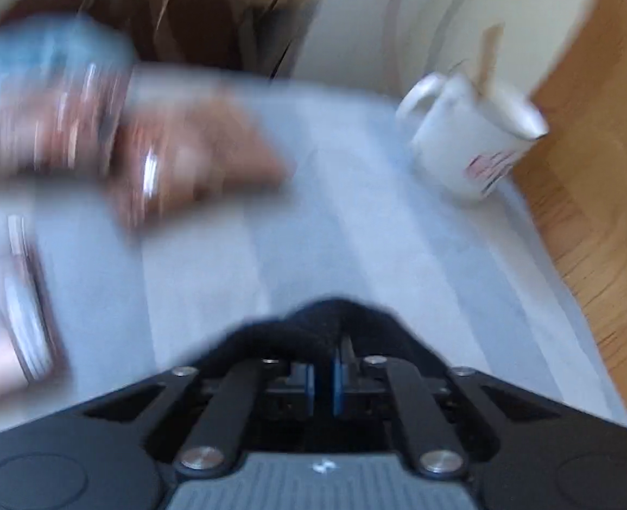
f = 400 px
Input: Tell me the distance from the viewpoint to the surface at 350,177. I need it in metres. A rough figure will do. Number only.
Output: 0.30
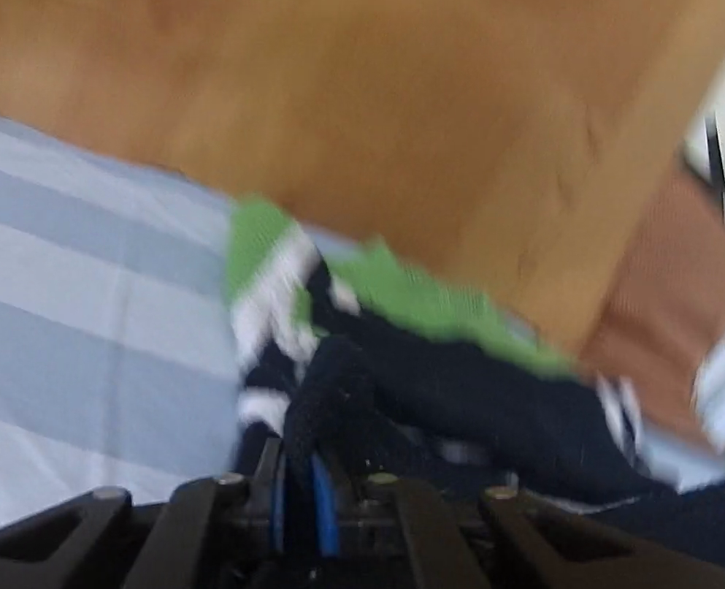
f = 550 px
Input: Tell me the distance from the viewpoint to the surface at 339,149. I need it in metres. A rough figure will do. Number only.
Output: 0.42
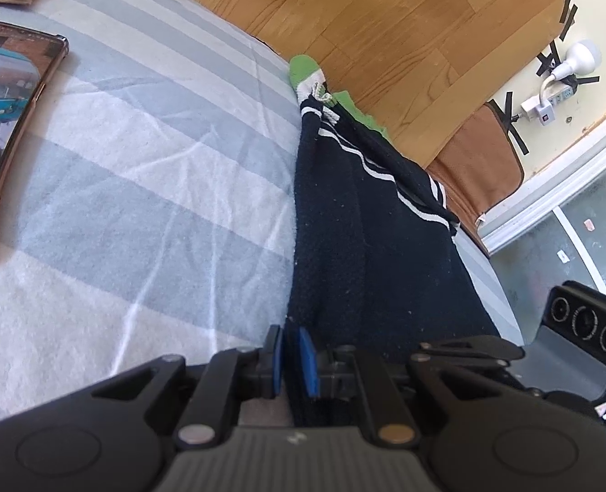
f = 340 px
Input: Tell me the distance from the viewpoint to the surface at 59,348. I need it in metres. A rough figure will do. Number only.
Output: 0.09
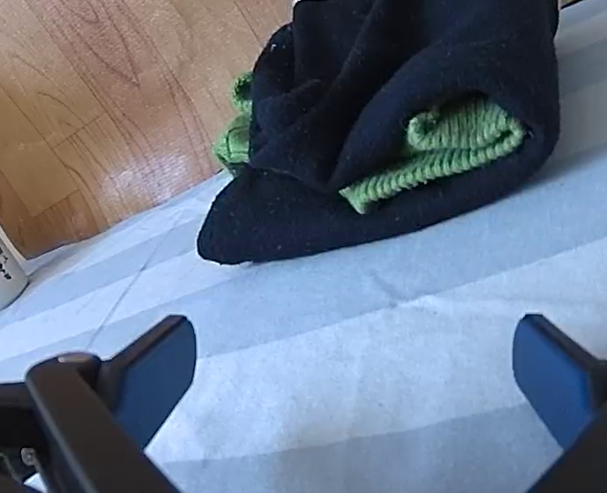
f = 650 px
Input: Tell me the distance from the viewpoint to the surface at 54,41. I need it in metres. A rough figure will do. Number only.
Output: 0.53
